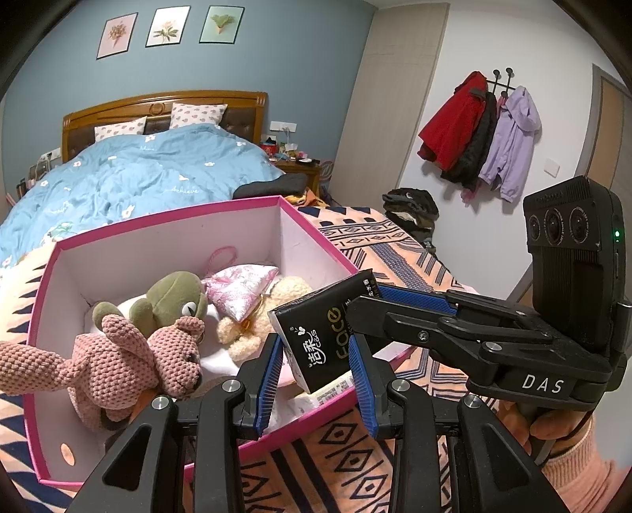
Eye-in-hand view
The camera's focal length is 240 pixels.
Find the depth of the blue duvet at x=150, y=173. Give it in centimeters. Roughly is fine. 75
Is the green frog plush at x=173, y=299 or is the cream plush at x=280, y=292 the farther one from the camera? cream plush
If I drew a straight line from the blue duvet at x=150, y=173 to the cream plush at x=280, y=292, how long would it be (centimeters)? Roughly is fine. 93
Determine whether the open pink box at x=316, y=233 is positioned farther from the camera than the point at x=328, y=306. yep
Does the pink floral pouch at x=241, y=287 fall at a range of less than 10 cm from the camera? nope
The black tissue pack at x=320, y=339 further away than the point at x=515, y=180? nope
